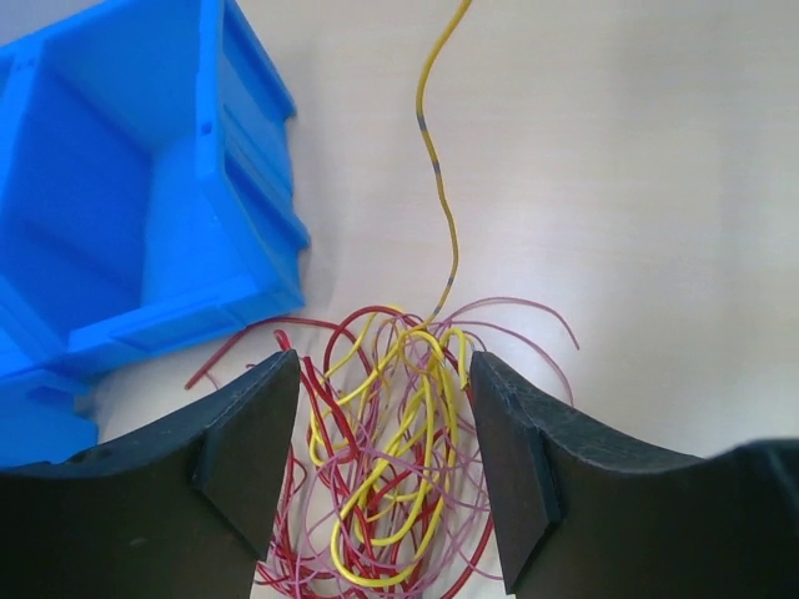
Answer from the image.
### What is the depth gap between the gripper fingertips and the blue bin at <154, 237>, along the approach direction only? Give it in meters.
Around 0.203 m forward.

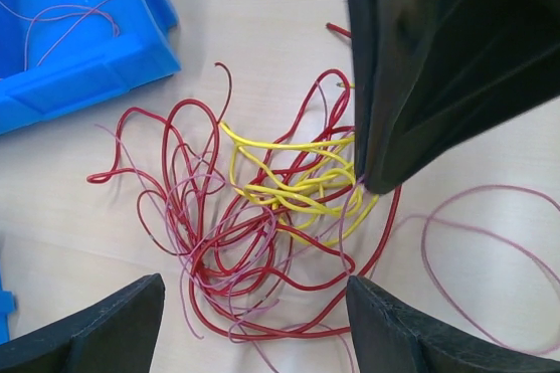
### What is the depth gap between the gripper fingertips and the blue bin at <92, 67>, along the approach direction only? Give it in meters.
Around 0.165 m forward.

